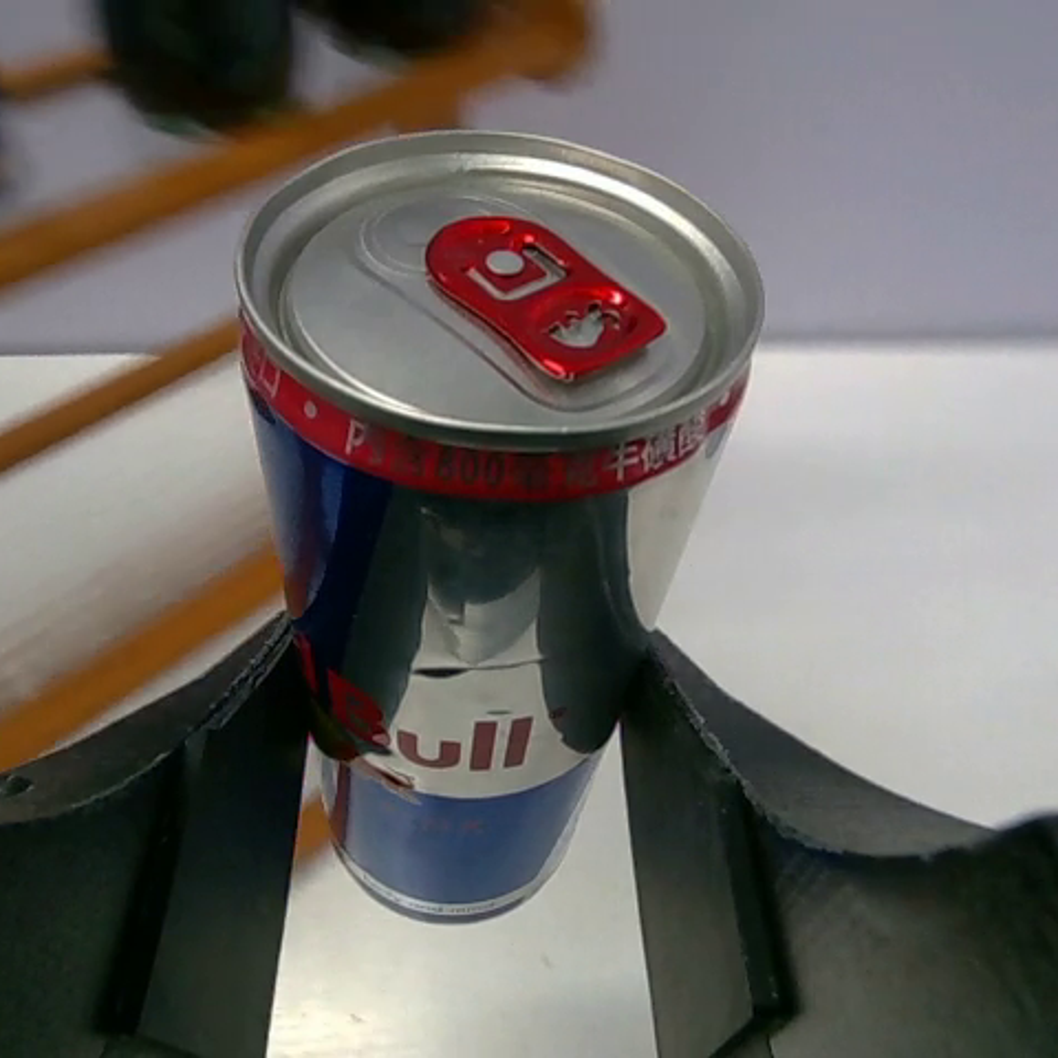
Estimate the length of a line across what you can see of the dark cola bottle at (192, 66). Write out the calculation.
Physical size ≈ 5.2 cm
Edges: (113, 66), (292, 66)
Size in the image = 292 − 113 = 179 px
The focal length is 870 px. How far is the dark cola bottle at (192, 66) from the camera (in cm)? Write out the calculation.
Depth = focal length × physical size / size in the image = 870 × 5.2 / 179 = 25.3 cm
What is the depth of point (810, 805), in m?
0.073
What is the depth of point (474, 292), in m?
0.077
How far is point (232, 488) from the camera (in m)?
0.539
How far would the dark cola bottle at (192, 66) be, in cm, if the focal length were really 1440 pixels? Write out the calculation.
Depth = focal length × physical size / size in the image = 1440 × 5.2 / 179 = 41.8 cm
